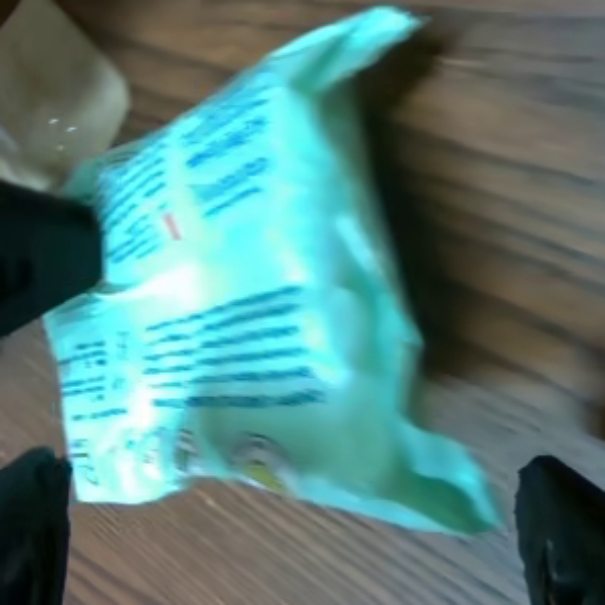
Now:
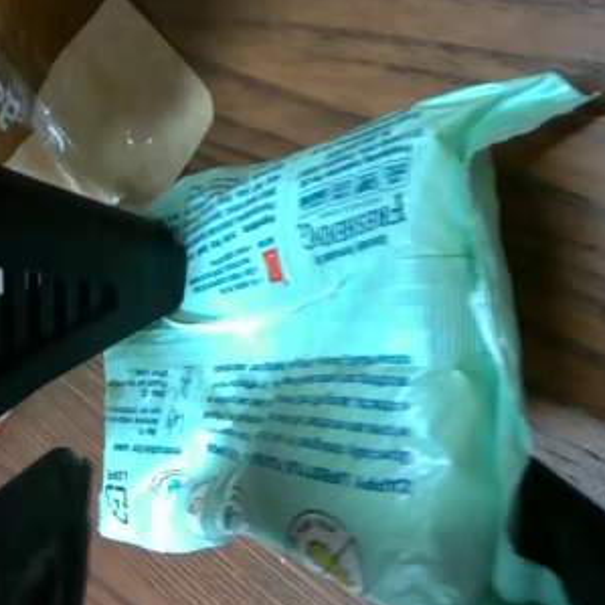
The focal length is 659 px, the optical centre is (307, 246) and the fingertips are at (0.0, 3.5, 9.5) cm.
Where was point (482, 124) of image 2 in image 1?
[329, 66]
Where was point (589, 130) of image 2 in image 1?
[430, 70]
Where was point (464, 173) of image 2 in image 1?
[317, 113]
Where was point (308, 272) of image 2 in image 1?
[201, 227]
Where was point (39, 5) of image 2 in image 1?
out of view
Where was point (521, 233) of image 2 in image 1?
[396, 177]
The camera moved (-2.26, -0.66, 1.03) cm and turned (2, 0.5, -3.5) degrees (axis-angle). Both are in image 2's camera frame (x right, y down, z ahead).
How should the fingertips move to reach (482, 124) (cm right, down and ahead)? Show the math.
Match in image 1: (329, 66)
Lens distortion: small
Corrected for the turn = (329, 66) rotated by (-2, -0.5, 3.5) degrees = (333, 92)
Disparity in x = 333 - 482 = -149 px
Pixels from centre = 333 - 307 = 26 px
Depth = (focal length × move right - pixels from centre × move ahead) / disparity = (659 × (-2.26) - 26 × 1.03) / (-149) = (-1489.34 - 26.78) / (-149) = -1516.12 / (-149) = 10.2 cm
Right of the camera = (x - centre x) × depth / focal length = (482 - 307) × 10.2 / 659 = 2.7 cm
Down from the camera = (y - centre y) × depth / focal length = (124 - 246) × 10.2 / 659 = -1.9 cm
Offset = (right, down, depth) - fingertips = (2.7, -1.9, 10.2) - (0.0, 3.5, 9.5) = (2.7, -5.4, 0.7) cm
Is that point where the fingertips would close? no
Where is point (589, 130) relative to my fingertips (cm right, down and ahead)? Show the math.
Match in image 1: (430, 70)
Lens distortion: small
Corrected for the turn = (430, 70) rotated by (-2, -0.5, 3.5) degrees = (433, 102)
Disparity in x = 433 - 589 = -156 px
Pixels from centre = 433 - 307 = 126 px
Depth = (focal length × move right - pixels from centre × move ahead) / disparity = (659 × (-2.26) - 126 × 1.03) / (-156) = (-1489.34 - 129.78) / (-156) = -1619.12 / (-156) = 10.4 cm
Right of the camera = (x - centre x) × depth / focal length = (589 - 307) × 10.4 / 659 = 4.5 cm
Down from the camera = (y - centre y) × depth / focal length = (130 - 246) × 10.4 / 659 = -1.8 cm
Offset = (right, down, depth) - fingertips = (4.5, -1.8, 10.4) - (0.0, 3.5, 9.5) = (4.5, -5.3, 0.9) cm
Is that point where the fingertips would close? no
